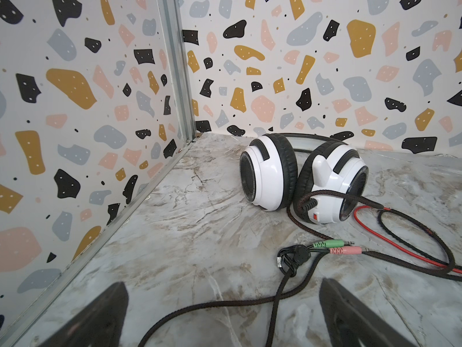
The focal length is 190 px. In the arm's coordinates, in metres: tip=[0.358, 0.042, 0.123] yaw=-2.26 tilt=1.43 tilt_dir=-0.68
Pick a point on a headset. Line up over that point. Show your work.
Headset: pixel (335, 170)
Where the gripper would land: below the image
Offset right in the image ≈ 0.122 m
Offset up in the image ≈ 0.132 m
Image right, in the arm's axes = (cos(yaw), sin(yaw)) = (cos(-2.26), sin(-2.26)) = (-0.636, -0.772)
Image up, in the arm's axes = (-sin(yaw), cos(yaw)) = (0.772, -0.636)
Move = offset right × image right + offset up × image up = 0.122 × (-0.636, -0.772) + 0.132 × (0.772, -0.636) = (0.024, -0.178) m
New position = tip + move = (0.358, 0.042) + (0.024, -0.178) = (0.382, -0.136) m
Length of the move = √(0.024² + (-0.178)²) = 0.180 m
Lined up to begin with (within 0.02 m)? 0.180 ≥ 0.02, so no
